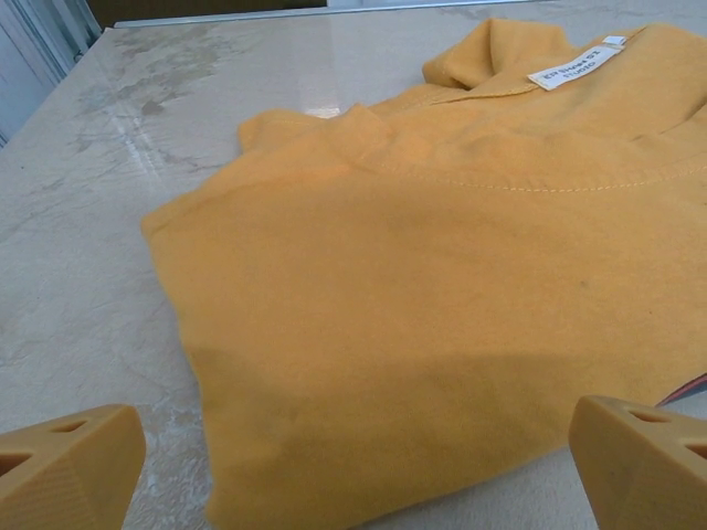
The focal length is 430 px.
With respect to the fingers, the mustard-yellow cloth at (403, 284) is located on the right.
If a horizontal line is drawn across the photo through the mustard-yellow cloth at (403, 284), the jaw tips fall below it.
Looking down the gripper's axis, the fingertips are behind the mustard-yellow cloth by 5.6 cm.
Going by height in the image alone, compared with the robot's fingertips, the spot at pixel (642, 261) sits higher.
